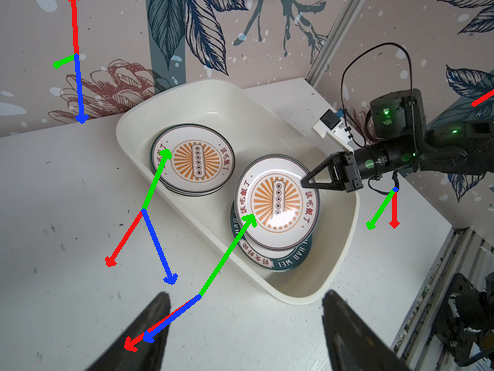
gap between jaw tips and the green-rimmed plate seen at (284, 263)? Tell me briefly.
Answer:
Roughly 32.7 centimeters.
